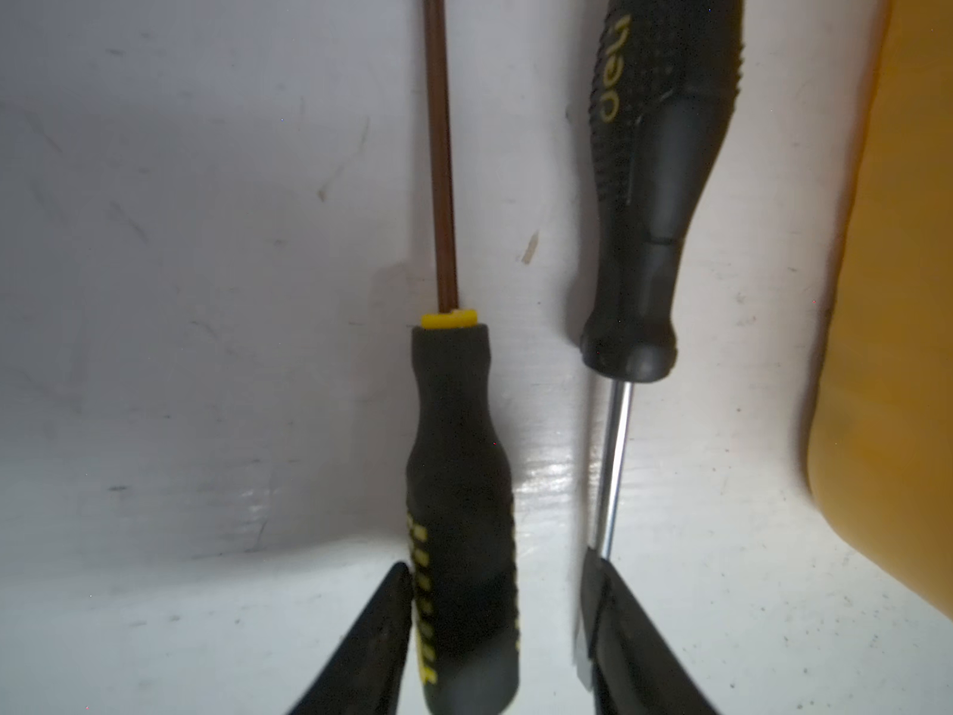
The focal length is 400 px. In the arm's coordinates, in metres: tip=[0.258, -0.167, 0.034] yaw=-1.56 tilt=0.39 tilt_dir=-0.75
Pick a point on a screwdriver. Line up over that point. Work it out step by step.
Screwdriver: at (459, 480)
Going straight down, the gripper lands at: (498, 577)
Error right in the picture: about -0.009 m
Error up in the picture: about 0.024 m
Picture right, in the arm's axes = (cos(yaw), sin(yaw)) = (cos(-1.56), sin(-1.56)) = (0.011, -1.000)
Picture up, in the arm's axes = (-sin(yaw), cos(yaw)) = (1.000, 0.011)
Move = error right * picture right + error up * picture up = -0.009 * (0.011, -1.000) + 0.024 * (1.000, 0.011) = (0.024, 0.009) m
Goal = tip + move = (0.258, -0.167) + (0.024, 0.009) = (0.282, -0.158) m
Distance to move = sqrt(0.024^2 + 0.009^2) = 0.026 m
Lined up already (within 0.02 m)? 0.026 >= 0.02, so no
